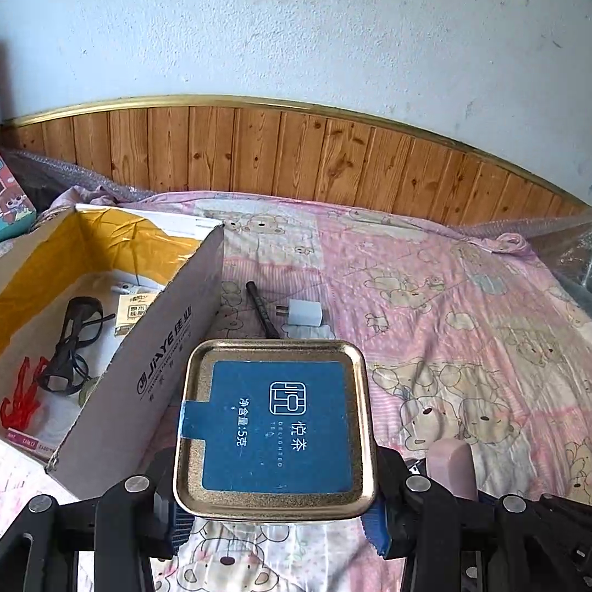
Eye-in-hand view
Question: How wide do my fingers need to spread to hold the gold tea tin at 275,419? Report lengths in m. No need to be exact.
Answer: 0.05m

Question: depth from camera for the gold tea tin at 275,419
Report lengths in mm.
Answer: 84mm

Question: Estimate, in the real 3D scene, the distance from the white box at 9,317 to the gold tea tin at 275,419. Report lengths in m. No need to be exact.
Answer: 0.37m

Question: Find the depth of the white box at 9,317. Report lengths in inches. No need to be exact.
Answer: 12in

